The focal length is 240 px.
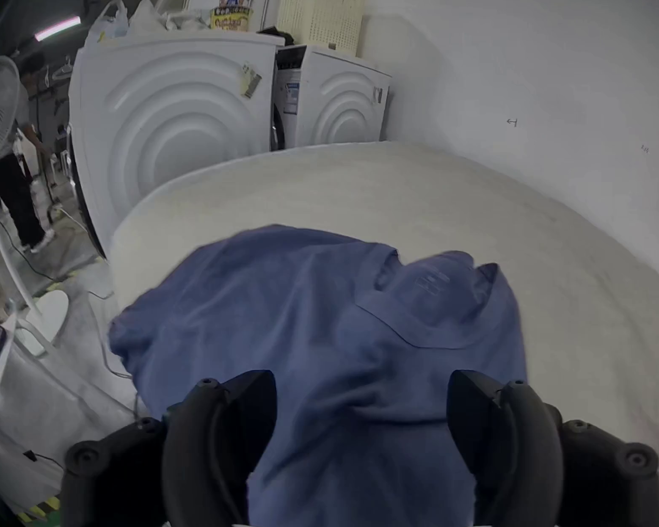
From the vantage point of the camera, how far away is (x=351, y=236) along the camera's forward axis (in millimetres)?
265

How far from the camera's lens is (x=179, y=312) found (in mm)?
166

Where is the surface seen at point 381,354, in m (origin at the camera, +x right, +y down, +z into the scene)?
(0.031, 0.057, 0.142)

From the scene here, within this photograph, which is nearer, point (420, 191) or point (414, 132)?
point (420, 191)

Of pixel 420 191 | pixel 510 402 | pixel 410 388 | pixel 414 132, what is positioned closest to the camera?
pixel 510 402

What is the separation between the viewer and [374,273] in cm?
19.8

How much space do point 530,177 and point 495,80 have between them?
47.1 centimetres

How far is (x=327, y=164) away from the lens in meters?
0.485

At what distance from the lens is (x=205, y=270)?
195 mm

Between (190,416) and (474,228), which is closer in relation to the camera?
(190,416)

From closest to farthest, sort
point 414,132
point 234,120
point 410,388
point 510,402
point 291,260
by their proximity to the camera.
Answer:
point 510,402
point 410,388
point 291,260
point 234,120
point 414,132

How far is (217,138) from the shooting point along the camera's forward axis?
0.549 metres

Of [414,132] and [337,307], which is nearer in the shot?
[337,307]

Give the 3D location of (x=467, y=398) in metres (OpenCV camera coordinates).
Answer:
(0.055, 0.056, 0.077)

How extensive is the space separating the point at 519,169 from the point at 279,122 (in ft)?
3.331

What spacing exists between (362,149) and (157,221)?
0.548 metres

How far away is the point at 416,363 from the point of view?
14.0 cm

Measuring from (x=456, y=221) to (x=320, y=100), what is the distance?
0.680 meters

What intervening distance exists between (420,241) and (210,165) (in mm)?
583

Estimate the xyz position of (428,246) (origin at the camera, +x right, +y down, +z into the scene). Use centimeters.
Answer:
(11.3, -2.0, 26.1)

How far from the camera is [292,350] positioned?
0.147 metres

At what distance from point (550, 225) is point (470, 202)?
21.7 cm

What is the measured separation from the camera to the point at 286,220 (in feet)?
0.943
